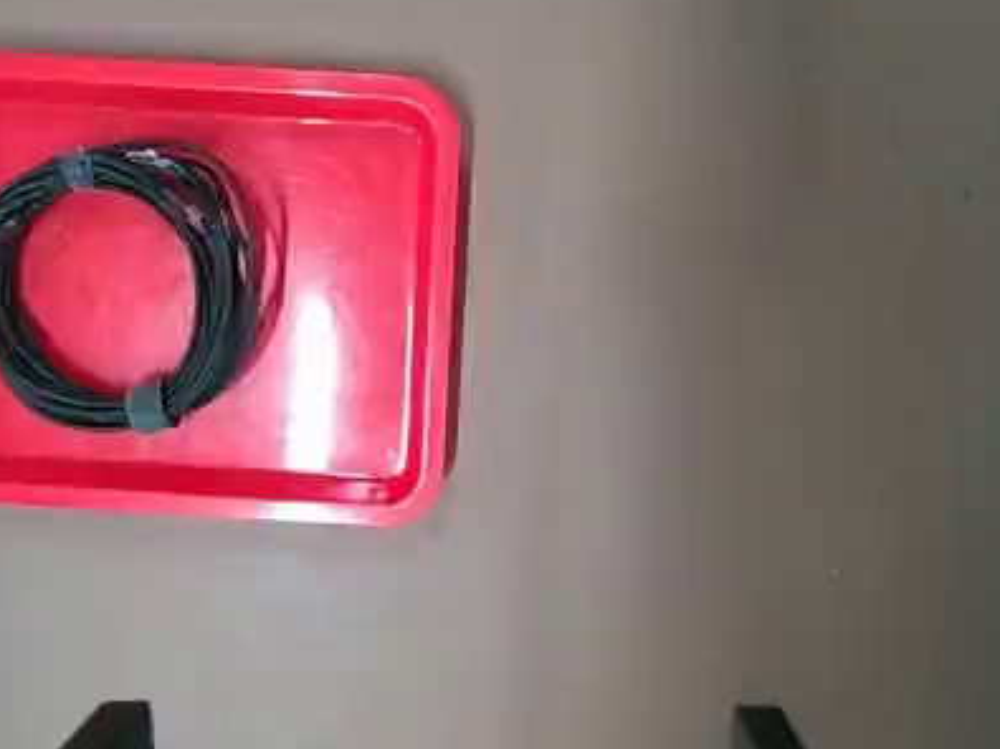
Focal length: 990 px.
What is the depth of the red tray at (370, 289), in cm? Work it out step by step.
Physical size ≈ 26.9 cm
Edges: (156, 512), (178, 62)
Size in pixels = sqrt((178 - 156)^2 + (512 - 62)^2) = 451 px
Depth = focal length * physical size / size in pixels = 990 * 26.9 / 451 = 59.0 cm
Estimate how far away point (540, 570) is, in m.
0.63
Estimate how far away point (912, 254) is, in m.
0.60
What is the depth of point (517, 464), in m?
0.62
